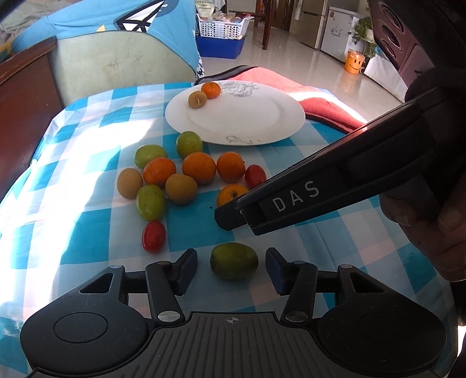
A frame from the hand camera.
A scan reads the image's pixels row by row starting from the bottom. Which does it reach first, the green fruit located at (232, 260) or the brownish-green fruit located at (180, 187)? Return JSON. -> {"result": "the green fruit"}
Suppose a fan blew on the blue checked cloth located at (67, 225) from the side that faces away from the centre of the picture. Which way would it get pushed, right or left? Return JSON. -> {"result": "right"}
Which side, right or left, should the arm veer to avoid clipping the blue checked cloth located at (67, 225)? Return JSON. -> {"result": "right"}
